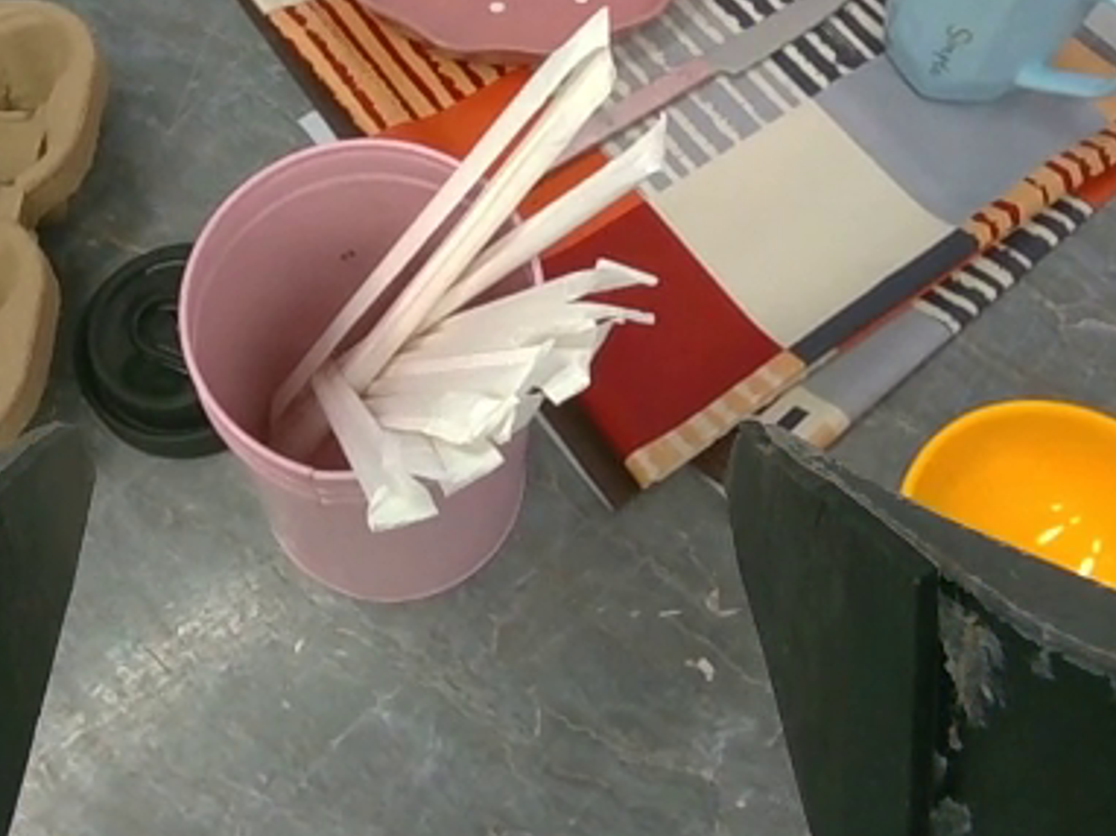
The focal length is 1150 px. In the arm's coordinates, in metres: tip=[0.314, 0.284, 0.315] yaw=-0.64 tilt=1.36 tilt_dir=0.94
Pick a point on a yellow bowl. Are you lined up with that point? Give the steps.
Yellow bowl: pixel (1053, 477)
Going straight down, the gripper lands at: (429, 753)
Error right in the picture ≈ 0.227 m
Error up in the picture ≈ 0.085 m
Picture right, in the arm's axes = (cos(yaw), sin(yaw)) = (cos(-0.64), sin(-0.64)) = (0.802, -0.597)
Picture up, in the arm's axes = (-sin(yaw), cos(yaw)) = (0.597, 0.802)
Move = error right · picture right + error up · picture up = 0.227 · (0.802, -0.597) + 0.085 · (0.597, 0.802) = (0.233, -0.067) m
Goal = tip + move = (0.314, 0.284) + (0.233, -0.067) = (0.547, 0.217) m
Length of the move = √(0.233² + (-0.067)²) = 0.242 m
Lined up (within 0.02 m)? 0.242 ≥ 0.02, so no
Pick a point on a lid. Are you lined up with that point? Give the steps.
Lid: pixel (130, 366)
Going straight down, the gripper lands at: (429, 753)
Error right in the picture ≈ -0.117 m
Error up in the picture ≈ 0.141 m
Picture right, in the arm's axes = (cos(yaw), sin(yaw)) = (cos(-0.64), sin(-0.64)) = (0.802, -0.597)
Picture up, in the arm's axes = (-sin(yaw), cos(yaw)) = (0.597, 0.802)
Move = error right · picture right + error up · picture up = -0.117 · (0.802, -0.597) + 0.141 · (0.597, 0.802) = (-0.010, 0.183) m
Goal = tip + move = (0.314, 0.284) + (-0.010, 0.183) = (0.304, 0.467) m
Length of the move = √((-0.010)² + 0.183²) = 0.183 m
Lined up (within 0.02 m)? 0.183 ≥ 0.02, so no
